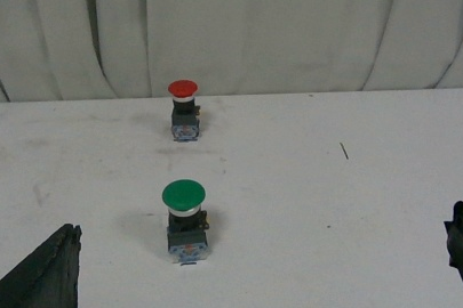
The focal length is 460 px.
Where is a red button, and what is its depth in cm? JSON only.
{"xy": [181, 89], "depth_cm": 57.6}
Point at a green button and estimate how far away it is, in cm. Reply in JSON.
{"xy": [183, 195], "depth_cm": 39.2}
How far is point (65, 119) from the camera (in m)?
0.662
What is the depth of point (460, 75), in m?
0.692
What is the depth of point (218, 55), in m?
0.662
